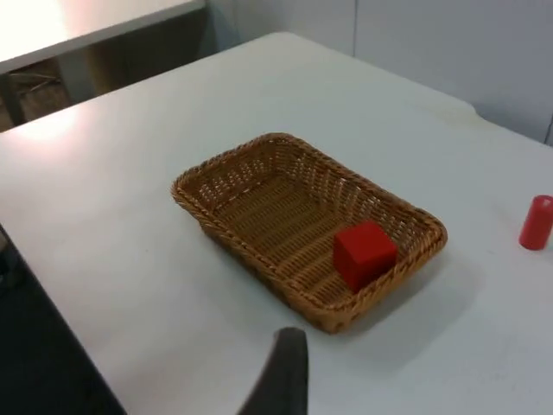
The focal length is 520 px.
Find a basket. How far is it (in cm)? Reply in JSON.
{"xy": [217, 185], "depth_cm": 67.1}
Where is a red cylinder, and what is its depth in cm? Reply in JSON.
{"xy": [536, 221], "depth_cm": 58.6}
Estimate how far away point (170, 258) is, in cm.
62.3
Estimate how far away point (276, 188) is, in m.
0.703
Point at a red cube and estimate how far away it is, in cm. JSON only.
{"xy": [365, 252], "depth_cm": 51.8}
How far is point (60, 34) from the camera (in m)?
1.178
